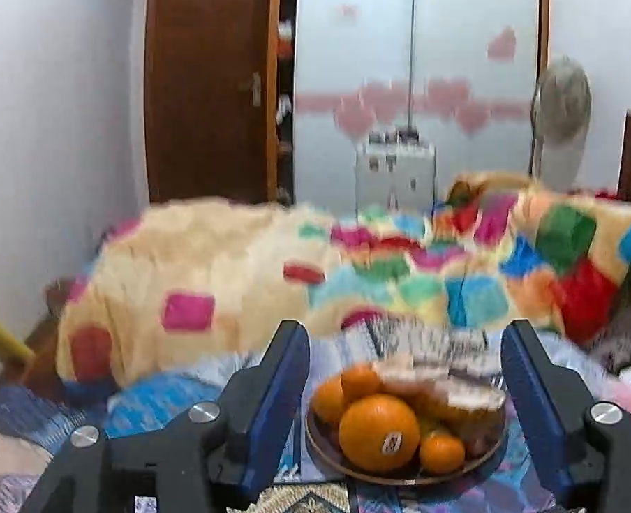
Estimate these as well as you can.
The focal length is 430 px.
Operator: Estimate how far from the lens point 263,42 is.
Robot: 2.50 m.
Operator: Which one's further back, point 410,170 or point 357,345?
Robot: Point 410,170 is the farther one.
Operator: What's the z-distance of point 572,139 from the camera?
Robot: The depth is 1.78 m.
